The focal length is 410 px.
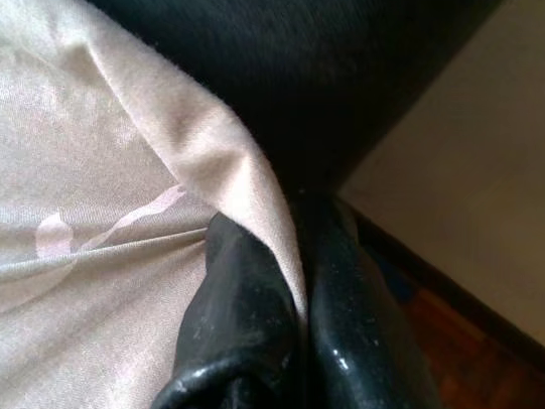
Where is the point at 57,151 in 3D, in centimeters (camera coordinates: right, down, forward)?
(-5.6, -1.4, 10.3)

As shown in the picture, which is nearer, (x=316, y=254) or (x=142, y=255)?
(x=316, y=254)

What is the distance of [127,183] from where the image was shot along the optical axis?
0.102m

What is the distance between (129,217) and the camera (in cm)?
10.1

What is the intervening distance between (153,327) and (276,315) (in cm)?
5.1

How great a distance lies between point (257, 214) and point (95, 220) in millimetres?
56

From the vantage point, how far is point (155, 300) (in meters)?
0.099

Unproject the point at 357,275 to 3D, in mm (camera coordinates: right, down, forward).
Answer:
(12, 11, 61)

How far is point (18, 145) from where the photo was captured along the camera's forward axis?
0.103m

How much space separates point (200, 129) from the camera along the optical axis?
7.4 cm

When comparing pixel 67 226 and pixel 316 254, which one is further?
pixel 67 226

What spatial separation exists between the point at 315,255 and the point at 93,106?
0.067 metres

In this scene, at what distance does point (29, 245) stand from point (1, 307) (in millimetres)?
16

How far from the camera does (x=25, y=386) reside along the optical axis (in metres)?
0.092

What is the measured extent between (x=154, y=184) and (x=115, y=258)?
0.82 inches

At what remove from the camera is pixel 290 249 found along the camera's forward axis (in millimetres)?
63

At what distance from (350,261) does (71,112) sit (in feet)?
0.257

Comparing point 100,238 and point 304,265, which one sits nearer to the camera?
point 304,265

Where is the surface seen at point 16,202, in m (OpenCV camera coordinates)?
(-0.067, 0.000, 0.103)

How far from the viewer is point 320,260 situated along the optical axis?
6.4cm

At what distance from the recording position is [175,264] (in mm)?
103
